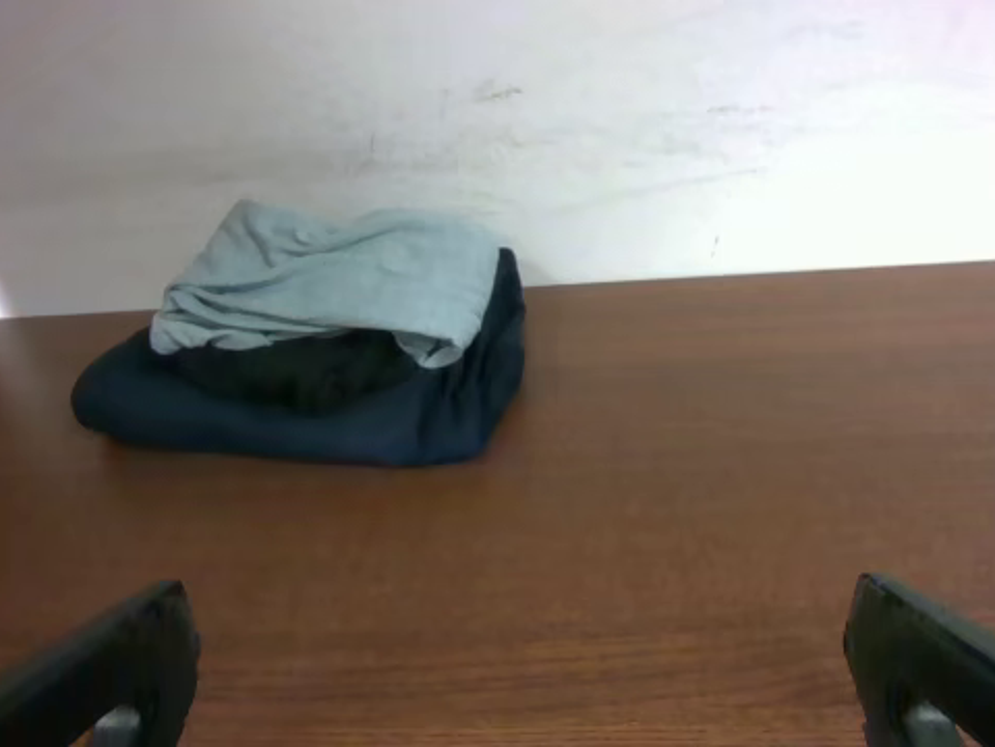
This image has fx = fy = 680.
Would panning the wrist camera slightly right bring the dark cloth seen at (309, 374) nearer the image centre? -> no
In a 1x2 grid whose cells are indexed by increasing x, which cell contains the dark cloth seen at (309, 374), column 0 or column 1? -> column 0
